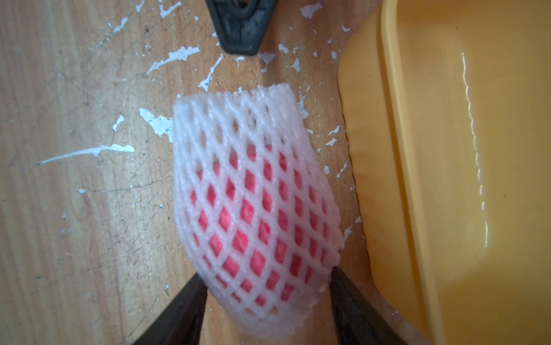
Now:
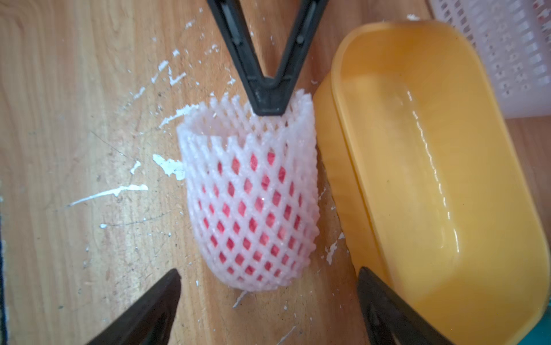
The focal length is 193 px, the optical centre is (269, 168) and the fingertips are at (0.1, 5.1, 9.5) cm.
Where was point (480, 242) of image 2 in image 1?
[516, 239]
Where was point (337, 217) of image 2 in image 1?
[355, 199]
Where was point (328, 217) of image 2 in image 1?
[345, 198]
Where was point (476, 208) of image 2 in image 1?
[521, 201]
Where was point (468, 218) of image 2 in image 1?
[505, 211]
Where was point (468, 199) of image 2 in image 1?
[513, 190]
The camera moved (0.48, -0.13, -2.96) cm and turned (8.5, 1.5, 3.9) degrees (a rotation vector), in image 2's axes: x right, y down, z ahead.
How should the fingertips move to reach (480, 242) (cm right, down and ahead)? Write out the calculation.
Match in image 1: (516, 239)
Lens distortion: small
With the camera's turn undone = (516, 239) rotated by (-8.5, -1.5, -3.9) degrees = (523, 253)
Disparity in x = 523 − 480 = 43 px
Pixels from centre = 523 − 269 = 254 px
Depth = (focal length × move right − pixels from centre × move ahead) / disparity = (193 × 0.48 − 254 × (-2.96)) / 43 = (92.64 − (-751.84)) / 43 = 844.48 / 43 = 19.6 cm
Right of the camera ≈ 21.5 cm
Down from the camera ≈ 7.1 cm
From the fingertips = (right, down, depth) − fingertips = (21.5, 7.1, 19.6) − (0.1, 5.1, 9.5) = (21.4, 2.0, 10.1) cm
Between the fingers? no
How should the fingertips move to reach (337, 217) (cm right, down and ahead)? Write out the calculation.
Match in image 1: (355, 199)
Lens distortion: small
With the camera's turn undone = (355, 199) rotated by (-8.5, -1.5, -3.9) degrees = (355, 223)
Disparity in x = 355 − 337 = 18 px
Pixels from centre = 355 − 269 = 86 px
Depth = (focal length × move right − pixels from centre × move ahead) / disparity = (193 × 0.48 − 86 × (-2.96)) / 18 = (92.64 − (-254.56)) / 18 = 347.2 / 18 = 19.3 cm
Right of the camera ≈ 6.8 cm
Down from the camera ≈ 4.6 cm
From the fingertips = (right, down, depth) − fingertips = (6.8, 4.6, 19.3) − (0.1, 5.1, 9.5) = (6.7, -0.5, 9.8) cm
Between the fingers? no
